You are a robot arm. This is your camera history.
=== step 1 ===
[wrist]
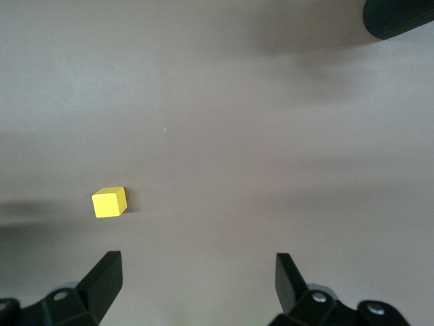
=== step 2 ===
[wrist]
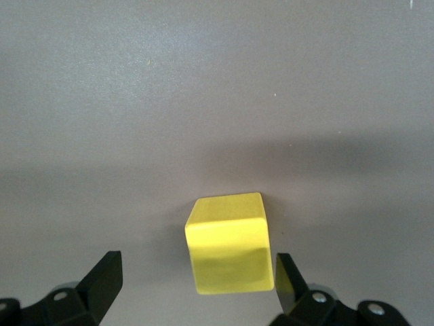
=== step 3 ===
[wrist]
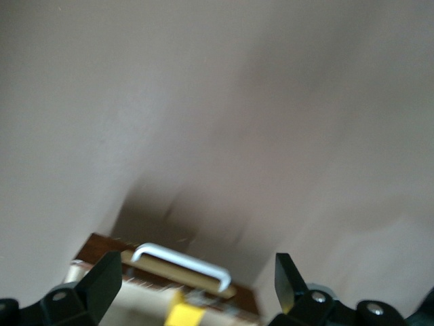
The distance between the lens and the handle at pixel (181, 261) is 43.0cm.
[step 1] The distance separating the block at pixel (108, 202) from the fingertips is 41.2cm.
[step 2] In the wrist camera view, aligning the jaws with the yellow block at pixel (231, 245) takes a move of 1.8cm to the right and 1.5cm up.
